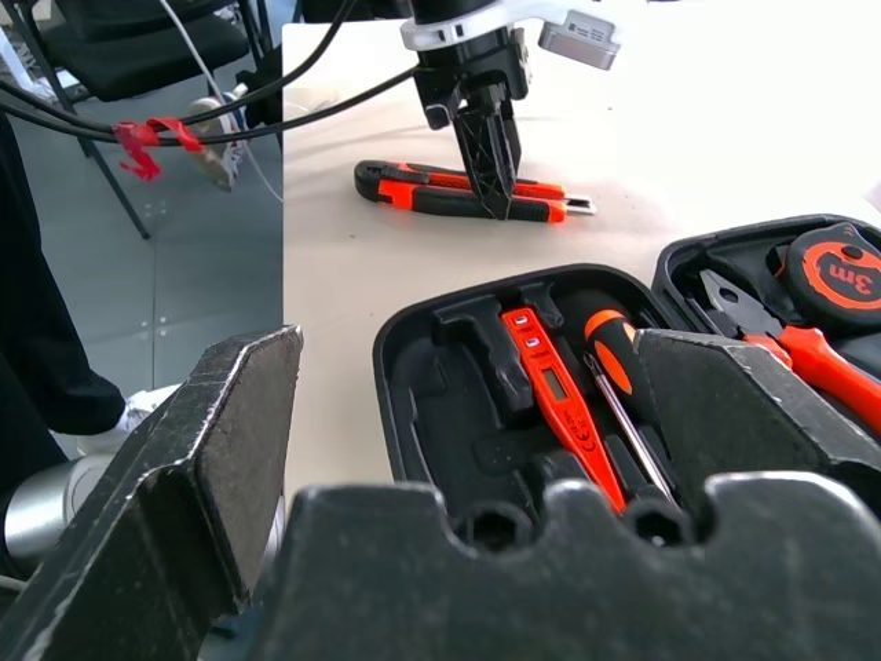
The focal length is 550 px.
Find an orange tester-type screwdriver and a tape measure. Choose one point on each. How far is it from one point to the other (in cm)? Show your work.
Orange tester-type screwdriver: pixel (560, 402), depth ≈ 23.2 cm
Tape measure: pixel (833, 267), depth ≈ 26.5 cm
Offset in the image plane ≈ 15.5 cm
Depth offset = 26.5 - 23.2 = 3.3 cm
Straight-line distance = √(offset in the image plane² + depth offset²) = √(15.5² + 3.3²) = 15.8 cm
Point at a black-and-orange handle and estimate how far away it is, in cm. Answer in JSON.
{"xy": [598, 329], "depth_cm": 25.2}
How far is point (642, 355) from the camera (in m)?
0.101
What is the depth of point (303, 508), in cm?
5.2
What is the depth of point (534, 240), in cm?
31.5
